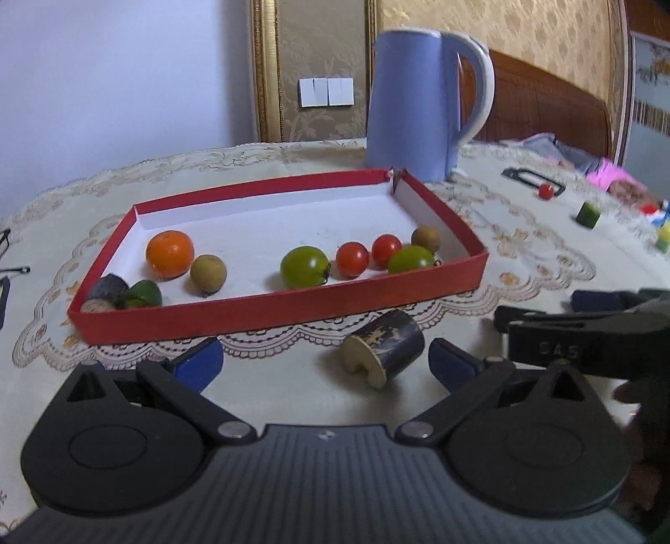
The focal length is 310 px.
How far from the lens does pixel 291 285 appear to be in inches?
8.53

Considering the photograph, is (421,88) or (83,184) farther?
(83,184)

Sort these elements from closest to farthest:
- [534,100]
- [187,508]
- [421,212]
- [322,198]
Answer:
[187,508] < [421,212] < [322,198] < [534,100]

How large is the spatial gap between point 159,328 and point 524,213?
1.382 ft

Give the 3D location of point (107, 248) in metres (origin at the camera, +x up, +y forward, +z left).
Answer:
(0.015, 0.234, 0.200)

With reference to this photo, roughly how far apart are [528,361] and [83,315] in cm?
26.8

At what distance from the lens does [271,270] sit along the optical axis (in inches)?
9.91

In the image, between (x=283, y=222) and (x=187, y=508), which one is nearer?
(x=187, y=508)

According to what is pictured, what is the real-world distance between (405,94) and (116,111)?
0.84 m

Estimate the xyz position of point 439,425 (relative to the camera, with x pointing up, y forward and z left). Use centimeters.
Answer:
(-3.6, 6.1, -2.6)

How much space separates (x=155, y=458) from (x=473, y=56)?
46.7cm

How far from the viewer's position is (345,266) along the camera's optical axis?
23.7cm

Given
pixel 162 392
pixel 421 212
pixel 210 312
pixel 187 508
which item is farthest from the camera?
pixel 421 212

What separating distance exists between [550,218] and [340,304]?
33.8 centimetres

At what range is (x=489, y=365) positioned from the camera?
0.09 metres

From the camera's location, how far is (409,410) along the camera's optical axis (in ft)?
0.49

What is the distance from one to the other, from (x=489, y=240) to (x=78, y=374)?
0.34m

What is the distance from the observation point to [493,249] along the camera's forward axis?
0.910 ft

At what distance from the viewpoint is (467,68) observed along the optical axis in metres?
0.89

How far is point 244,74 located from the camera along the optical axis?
80.1cm

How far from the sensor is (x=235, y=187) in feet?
1.07

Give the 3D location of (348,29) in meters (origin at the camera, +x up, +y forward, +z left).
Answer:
(0.716, 0.749, -0.065)

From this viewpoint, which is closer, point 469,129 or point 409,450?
point 409,450
